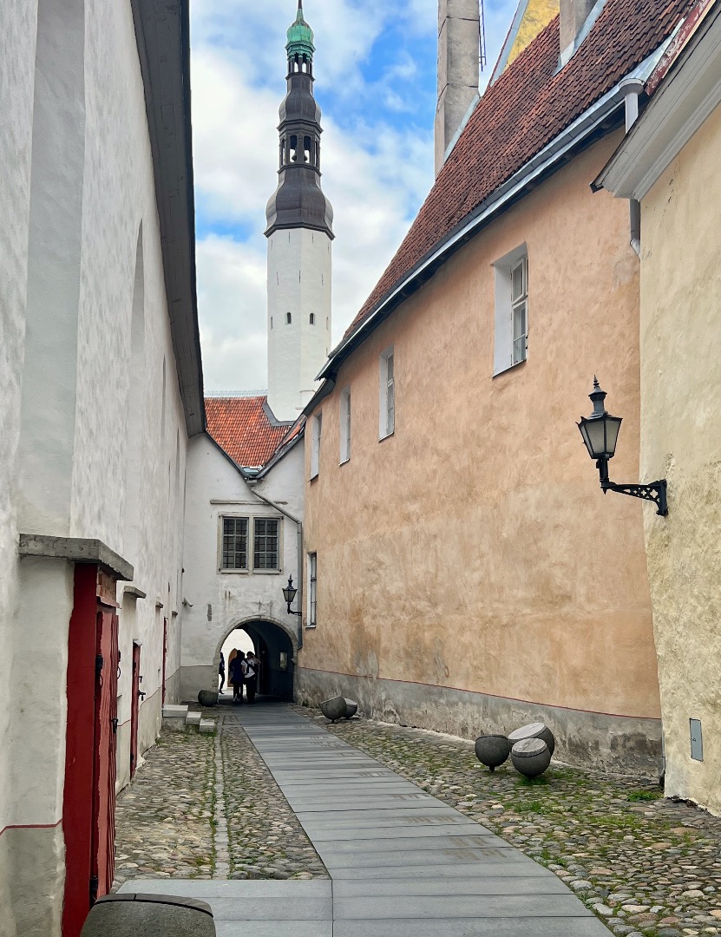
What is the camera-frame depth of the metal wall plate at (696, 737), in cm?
793.4
